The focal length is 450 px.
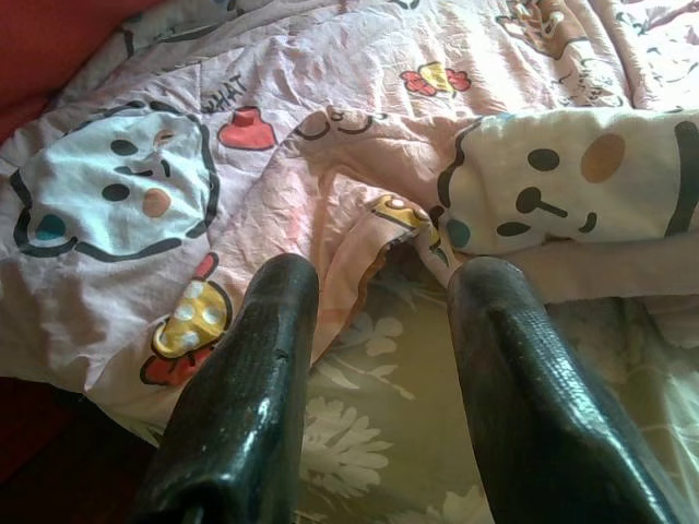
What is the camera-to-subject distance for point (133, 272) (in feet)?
1.172

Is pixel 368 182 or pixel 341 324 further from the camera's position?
pixel 368 182

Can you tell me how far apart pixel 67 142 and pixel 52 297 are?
0.500 feet

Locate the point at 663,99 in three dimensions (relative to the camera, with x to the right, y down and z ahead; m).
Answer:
(0.492, -0.256, 0.685)

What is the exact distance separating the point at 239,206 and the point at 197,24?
0.363 meters

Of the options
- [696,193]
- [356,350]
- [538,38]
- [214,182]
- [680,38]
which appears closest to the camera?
[696,193]

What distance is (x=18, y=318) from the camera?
354mm

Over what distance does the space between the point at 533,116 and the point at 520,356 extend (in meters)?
0.319

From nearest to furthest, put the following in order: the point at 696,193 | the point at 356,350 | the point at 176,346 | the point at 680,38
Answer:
the point at 696,193 < the point at 176,346 < the point at 356,350 < the point at 680,38

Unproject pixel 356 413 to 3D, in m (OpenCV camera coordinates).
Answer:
(0.005, 0.118, 0.347)

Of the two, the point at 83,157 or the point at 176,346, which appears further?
the point at 83,157

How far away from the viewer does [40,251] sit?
359 mm

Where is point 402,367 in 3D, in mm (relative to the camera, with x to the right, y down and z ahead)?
(43, 86, 366)

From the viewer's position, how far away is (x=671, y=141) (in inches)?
10.47

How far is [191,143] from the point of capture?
1.444 feet

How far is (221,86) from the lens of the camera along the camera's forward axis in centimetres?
48.9

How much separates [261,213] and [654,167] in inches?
11.48

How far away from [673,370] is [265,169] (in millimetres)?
421

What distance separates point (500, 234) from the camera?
35.3cm

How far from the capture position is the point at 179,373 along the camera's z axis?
327 mm

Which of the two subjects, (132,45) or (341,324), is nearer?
(341,324)

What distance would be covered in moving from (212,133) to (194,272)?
0.170 m

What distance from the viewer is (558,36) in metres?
0.748
